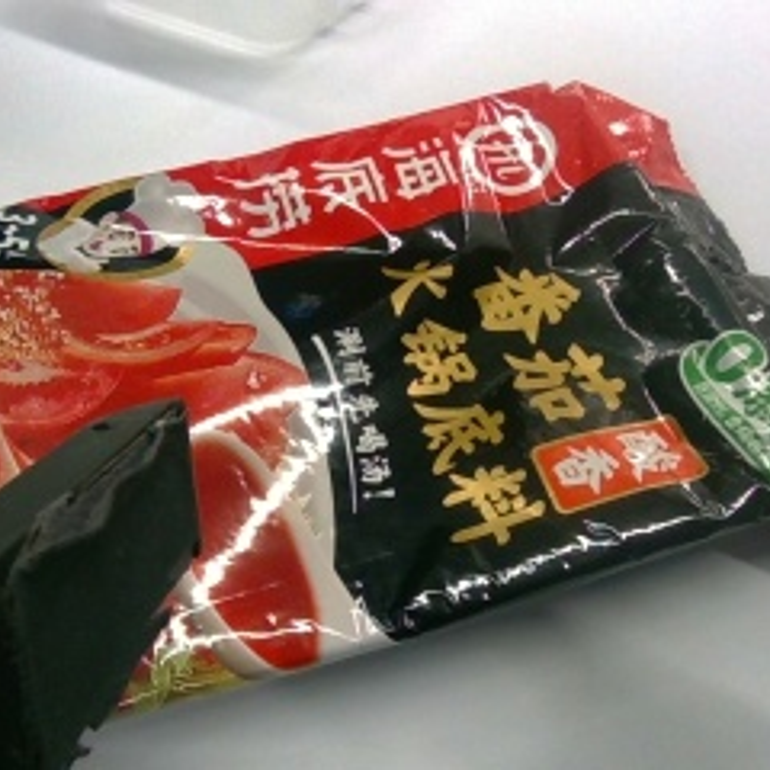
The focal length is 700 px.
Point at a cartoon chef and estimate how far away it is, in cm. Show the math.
Position in the image: (129, 242)
Opposite edges: (46, 259), (188, 209)
Span in pixels = sqrt((188 - 46)**2 + (259 - 209)**2) = 151 px
Actual span ~ 3.6 cm
Distance from the camera = focal length * actual span / span in pixels = 700 * 3.6 / 151 = 16.7 cm
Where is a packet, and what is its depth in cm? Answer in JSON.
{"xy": [460, 328], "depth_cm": 16.2}
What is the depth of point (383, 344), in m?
0.16
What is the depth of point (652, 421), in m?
0.14
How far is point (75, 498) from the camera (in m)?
0.07
